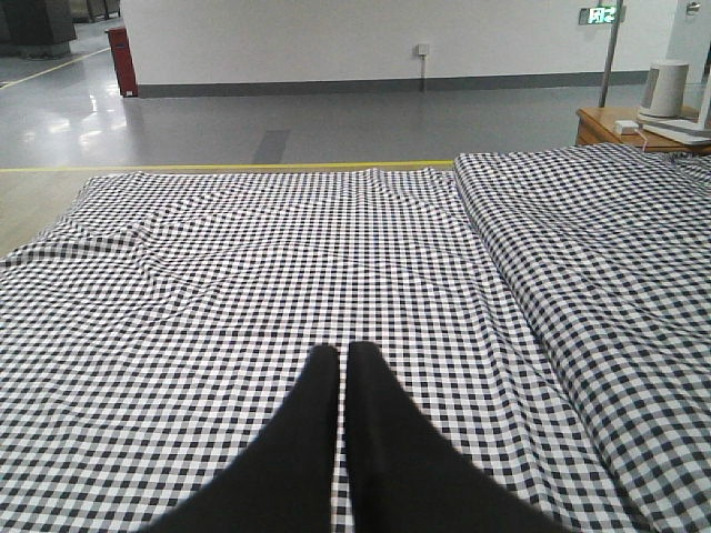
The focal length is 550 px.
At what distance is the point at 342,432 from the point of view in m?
0.101

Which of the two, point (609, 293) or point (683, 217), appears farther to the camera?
point (683, 217)

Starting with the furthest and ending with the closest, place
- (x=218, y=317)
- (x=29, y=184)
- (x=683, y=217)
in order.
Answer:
(x=29, y=184) > (x=683, y=217) > (x=218, y=317)

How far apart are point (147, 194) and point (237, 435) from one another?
2.954 ft

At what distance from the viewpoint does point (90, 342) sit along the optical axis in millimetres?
882

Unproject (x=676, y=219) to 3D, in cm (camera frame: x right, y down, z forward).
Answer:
(60.5, -4.3, 100.5)

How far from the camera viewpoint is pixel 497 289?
96.7 cm

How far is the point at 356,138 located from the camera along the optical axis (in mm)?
3572

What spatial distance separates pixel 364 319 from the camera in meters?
0.912

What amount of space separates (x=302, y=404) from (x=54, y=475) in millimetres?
652

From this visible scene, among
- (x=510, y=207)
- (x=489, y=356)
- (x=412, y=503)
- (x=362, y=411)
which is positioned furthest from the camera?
(x=510, y=207)

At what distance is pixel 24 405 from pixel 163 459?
0.239 m

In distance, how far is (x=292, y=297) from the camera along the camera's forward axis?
979 millimetres

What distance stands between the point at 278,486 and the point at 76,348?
909 millimetres

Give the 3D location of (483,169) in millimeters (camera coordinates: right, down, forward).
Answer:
(345, -180, 1343)

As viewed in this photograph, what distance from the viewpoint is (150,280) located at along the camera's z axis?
3.429ft

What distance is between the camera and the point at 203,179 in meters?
1.518

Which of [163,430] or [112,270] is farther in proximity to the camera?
[112,270]

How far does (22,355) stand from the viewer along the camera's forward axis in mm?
858

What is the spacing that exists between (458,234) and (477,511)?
113.3 centimetres

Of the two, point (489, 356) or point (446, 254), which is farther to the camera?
point (446, 254)

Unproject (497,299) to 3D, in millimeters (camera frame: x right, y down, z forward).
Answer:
(264, 97, 941)

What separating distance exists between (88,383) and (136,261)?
1.178 ft
